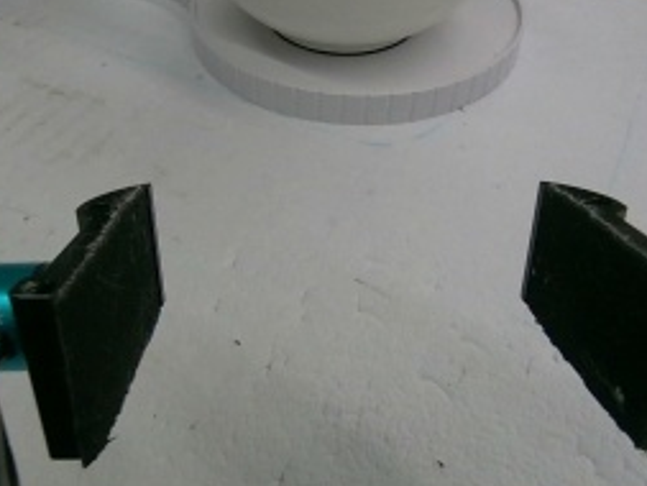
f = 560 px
Could you check if pixel column 126, row 78 is closer to the camera than 0.45m?
Yes.
Could you check if pixel column 599, row 318 is closer to the camera than 0.19m?
Yes.
Could you check if pixel column 267, row 295 is closer to the camera than 0.1m?
No.
Could you check if pixel column 8, row 241 is closer to the camera than 0.3m?
Yes.
Could you check if pixel column 305, row 303 is closer to the camera than 0.29m?
Yes.
